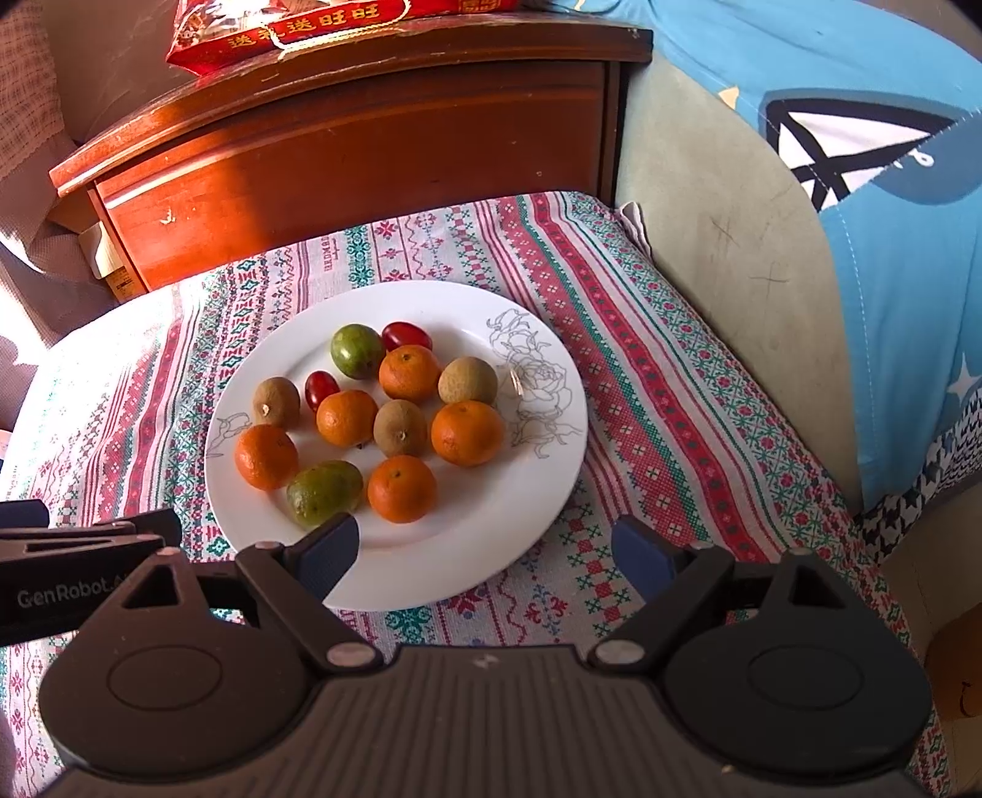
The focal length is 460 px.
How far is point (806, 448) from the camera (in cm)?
20.1
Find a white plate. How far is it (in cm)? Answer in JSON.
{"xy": [492, 511], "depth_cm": 20.0}
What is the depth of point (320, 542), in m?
0.103
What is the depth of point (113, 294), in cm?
45.4
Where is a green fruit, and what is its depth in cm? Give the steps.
Pixel: (356, 344)
Edges: (347, 375), (366, 326)
Apparent size = √((366 − 347)² + (375 − 326)²) = 53 px
Physical size ≈ 2.9 cm
Distance = focal length × physical size / apparent size = 460 × 2.9 / 53 = 25.2 cm
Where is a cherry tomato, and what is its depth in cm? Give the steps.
Pixel: (400, 333)
Edges: (382, 336), (429, 335)
Apparent size = √((429 − 382)² + (336 − 335)²) = 47 px
Physical size ≈ 2.7 cm
Distance = focal length × physical size / apparent size = 460 × 2.7 / 47 = 26.4 cm
